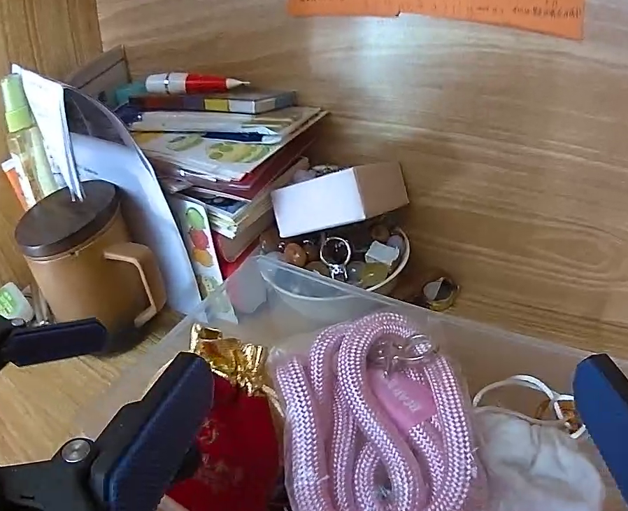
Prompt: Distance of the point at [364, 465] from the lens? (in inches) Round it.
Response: Approx. 6 inches.

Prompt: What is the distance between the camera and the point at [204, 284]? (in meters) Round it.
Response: Approx. 0.33 meters.

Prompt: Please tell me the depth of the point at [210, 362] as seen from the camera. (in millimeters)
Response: Approx. 192 millimeters.

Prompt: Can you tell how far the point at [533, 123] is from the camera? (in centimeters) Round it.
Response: Approx. 25 centimeters.

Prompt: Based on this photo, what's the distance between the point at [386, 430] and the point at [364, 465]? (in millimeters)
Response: Approx. 16 millimeters.

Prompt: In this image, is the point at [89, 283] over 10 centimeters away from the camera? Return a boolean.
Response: True

